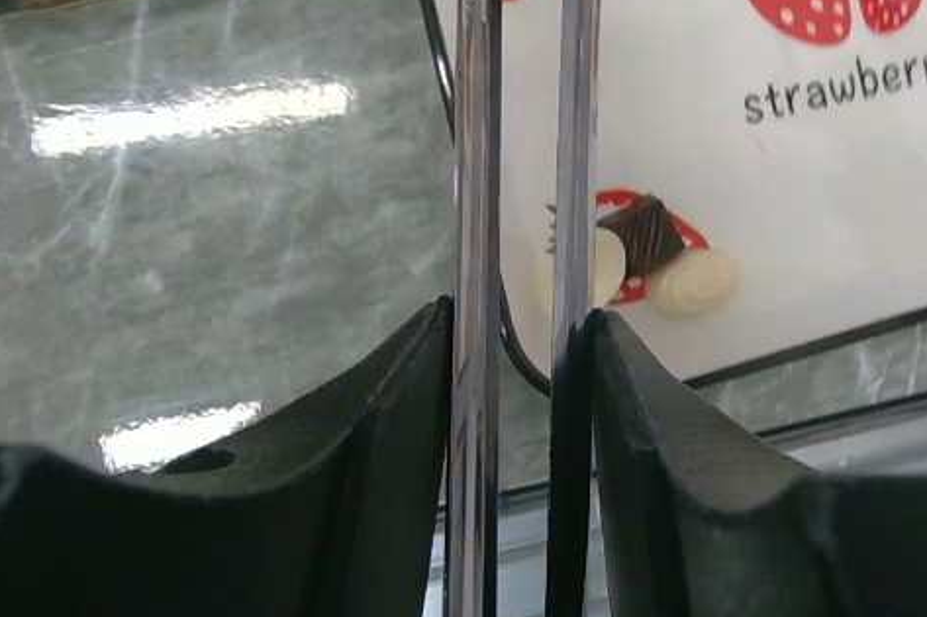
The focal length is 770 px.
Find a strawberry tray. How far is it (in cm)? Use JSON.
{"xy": [894, 20], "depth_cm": 33.5}
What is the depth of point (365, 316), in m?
0.294
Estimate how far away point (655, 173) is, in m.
0.313
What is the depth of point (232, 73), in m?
0.283
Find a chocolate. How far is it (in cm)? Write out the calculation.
Position in the image: (645, 228)
Endpoints: (628, 206), (659, 265)
Apparent size = sqrt((659 - 628)**2 + (265 - 206)**2) = 67 px
True size ~ 2.6 cm
Distance = focal length * true size / apparent size = 770 * 2.6 / 67 = 29.9 cm
